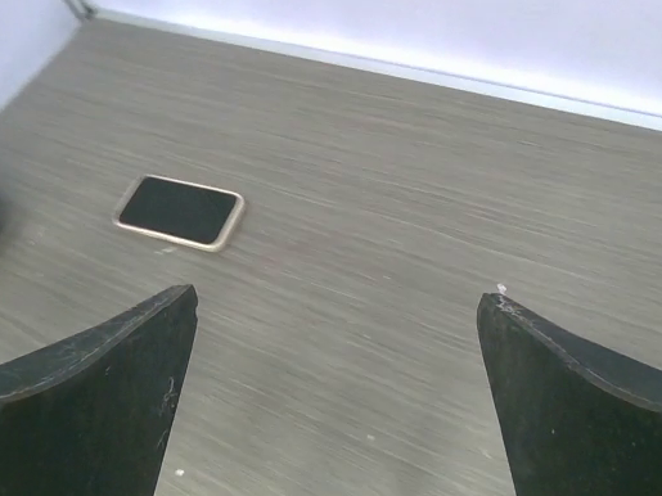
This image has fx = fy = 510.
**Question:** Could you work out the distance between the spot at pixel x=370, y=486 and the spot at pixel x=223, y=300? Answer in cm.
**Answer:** 23.4 cm

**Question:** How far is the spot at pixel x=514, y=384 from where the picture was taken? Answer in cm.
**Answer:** 11.6 cm

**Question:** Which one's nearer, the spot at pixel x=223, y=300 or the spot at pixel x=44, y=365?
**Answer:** The spot at pixel x=44, y=365

